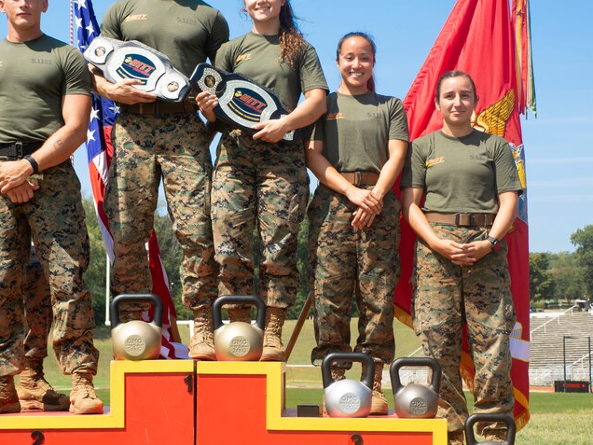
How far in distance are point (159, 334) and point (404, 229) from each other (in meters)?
2.41

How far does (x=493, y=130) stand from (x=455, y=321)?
7.65ft

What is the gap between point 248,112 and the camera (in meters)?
5.37

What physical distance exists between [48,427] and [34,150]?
1614mm

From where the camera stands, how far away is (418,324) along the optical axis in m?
5.80

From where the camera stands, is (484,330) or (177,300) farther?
(177,300)

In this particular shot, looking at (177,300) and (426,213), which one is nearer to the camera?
(426,213)

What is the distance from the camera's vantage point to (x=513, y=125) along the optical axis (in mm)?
7528

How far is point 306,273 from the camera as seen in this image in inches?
247

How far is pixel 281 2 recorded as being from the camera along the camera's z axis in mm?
5751

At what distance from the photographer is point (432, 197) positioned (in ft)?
19.4

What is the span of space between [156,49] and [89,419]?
225 centimetres

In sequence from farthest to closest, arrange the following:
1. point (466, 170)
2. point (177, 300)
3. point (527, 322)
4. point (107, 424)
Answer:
point (177, 300) → point (527, 322) → point (466, 170) → point (107, 424)

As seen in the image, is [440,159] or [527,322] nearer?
[440,159]

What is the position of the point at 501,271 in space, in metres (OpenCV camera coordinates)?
(1.30, 0.31, 5.80)

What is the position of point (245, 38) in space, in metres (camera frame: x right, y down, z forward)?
(-0.33, -1.19, 5.76)

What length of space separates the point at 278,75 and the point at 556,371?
4081cm

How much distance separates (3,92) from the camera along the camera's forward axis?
17.3 feet

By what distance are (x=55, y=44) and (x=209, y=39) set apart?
975 mm

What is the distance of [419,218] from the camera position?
5.81 meters

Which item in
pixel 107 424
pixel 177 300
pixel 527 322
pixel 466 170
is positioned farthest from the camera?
pixel 177 300

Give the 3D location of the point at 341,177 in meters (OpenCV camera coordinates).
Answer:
(0.29, -0.29, 5.76)

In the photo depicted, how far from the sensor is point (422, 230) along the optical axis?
18.9ft
